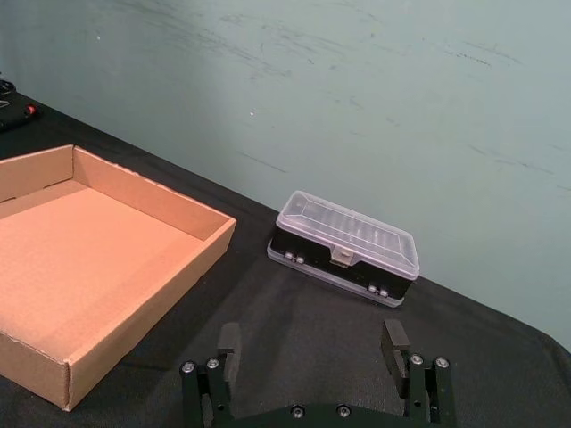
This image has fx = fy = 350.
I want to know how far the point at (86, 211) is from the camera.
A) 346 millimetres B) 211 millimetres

A) 346 millimetres

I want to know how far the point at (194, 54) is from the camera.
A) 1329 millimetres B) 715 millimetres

B) 715 millimetres

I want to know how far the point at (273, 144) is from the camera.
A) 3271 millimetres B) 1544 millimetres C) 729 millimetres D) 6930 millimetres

C) 729 millimetres

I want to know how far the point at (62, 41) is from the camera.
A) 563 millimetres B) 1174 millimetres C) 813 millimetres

C) 813 millimetres

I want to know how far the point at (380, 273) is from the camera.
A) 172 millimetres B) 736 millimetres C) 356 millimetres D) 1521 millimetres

C) 356 millimetres

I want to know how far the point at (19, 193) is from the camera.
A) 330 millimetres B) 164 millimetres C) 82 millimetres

A) 330 millimetres

